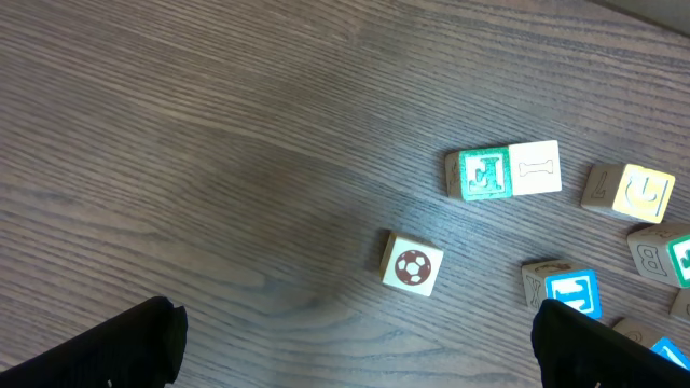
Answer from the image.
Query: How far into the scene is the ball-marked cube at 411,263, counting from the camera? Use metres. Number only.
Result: 0.211
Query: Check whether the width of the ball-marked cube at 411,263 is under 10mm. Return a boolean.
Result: False
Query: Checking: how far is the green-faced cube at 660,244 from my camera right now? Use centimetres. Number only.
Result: 21.3
